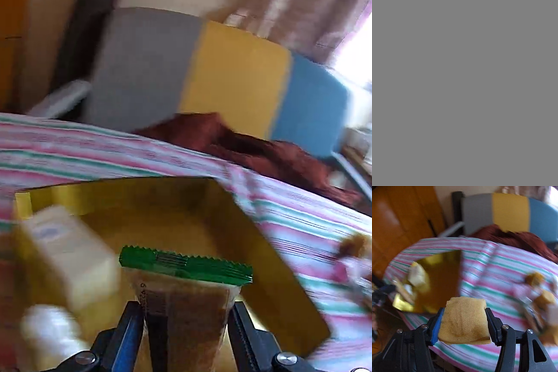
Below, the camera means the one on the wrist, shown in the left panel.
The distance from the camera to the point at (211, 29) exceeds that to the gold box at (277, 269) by 0.649 m.
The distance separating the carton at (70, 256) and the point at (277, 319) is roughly 0.237 m.
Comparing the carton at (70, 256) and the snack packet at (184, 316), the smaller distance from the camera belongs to the snack packet.
